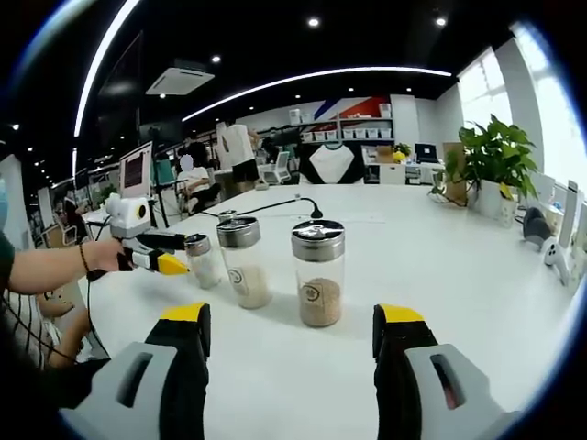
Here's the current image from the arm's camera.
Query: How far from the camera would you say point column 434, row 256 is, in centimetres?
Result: 30.0 cm.
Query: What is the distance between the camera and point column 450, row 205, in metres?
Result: 0.557 m.
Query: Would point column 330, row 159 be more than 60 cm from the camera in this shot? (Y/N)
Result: Y.
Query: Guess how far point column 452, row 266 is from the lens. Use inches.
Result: 10.1 in.
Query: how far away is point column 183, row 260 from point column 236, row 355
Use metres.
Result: 0.298 m.
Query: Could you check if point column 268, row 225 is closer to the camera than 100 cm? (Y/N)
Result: Y.
